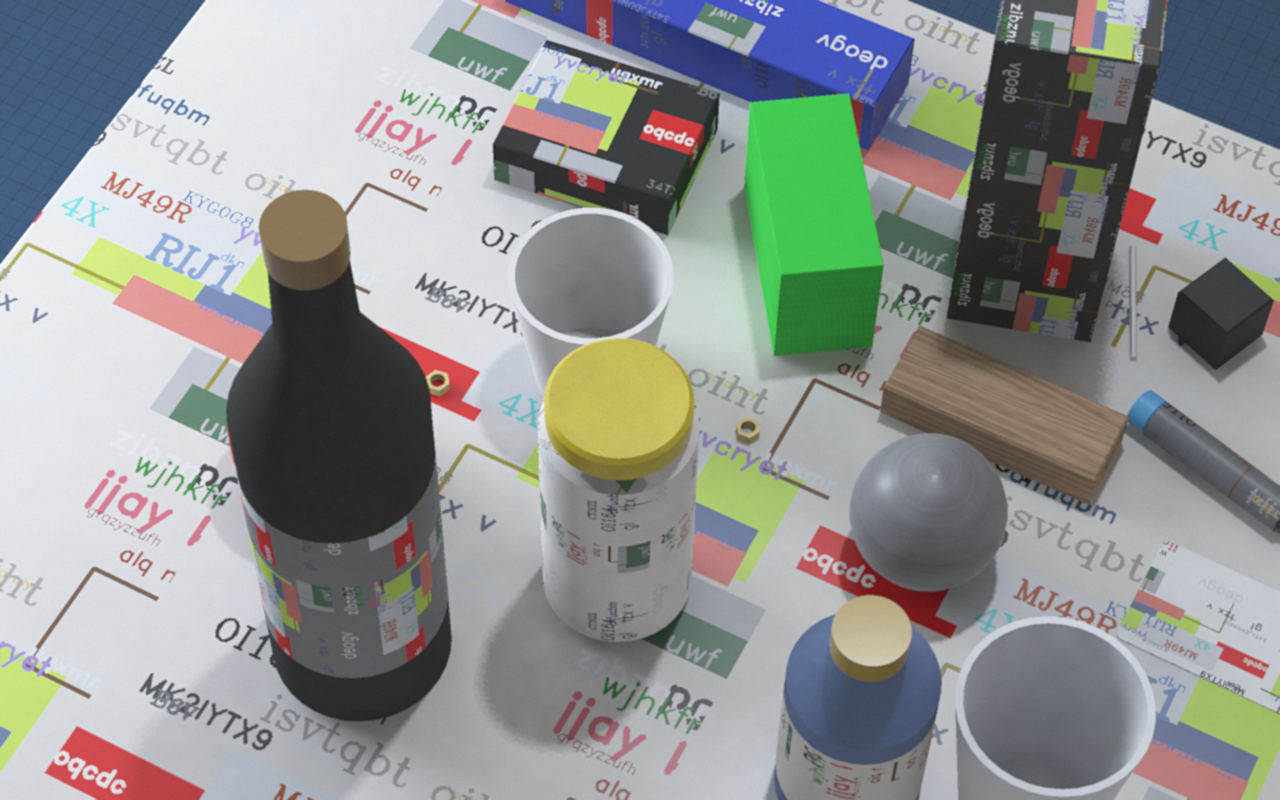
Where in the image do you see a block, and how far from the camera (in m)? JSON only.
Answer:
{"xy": [812, 225], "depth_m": 1.309}

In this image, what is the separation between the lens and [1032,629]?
1166 millimetres

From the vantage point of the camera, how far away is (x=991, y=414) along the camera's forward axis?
1.31m

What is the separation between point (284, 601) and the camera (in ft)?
3.86

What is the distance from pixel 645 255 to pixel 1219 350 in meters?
0.26

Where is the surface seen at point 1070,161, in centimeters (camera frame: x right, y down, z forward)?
(17.9, -9.9, 124.8)

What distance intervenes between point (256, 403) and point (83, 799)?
0.23 meters

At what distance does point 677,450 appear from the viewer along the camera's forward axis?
1.16 metres

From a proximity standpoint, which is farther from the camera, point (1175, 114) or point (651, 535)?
point (1175, 114)

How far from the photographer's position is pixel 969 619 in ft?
4.20

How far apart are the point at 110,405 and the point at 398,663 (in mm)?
207

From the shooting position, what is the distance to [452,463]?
1.32 m

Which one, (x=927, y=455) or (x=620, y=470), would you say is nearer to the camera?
(x=620, y=470)

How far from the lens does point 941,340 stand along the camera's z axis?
1.33 m

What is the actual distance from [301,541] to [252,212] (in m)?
0.30

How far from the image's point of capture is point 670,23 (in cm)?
140.7

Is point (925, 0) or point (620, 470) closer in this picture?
point (620, 470)

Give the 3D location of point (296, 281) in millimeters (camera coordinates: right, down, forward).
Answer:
(-117, -40, 1018)

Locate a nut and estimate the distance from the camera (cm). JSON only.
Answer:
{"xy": [744, 424], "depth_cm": 132.7}
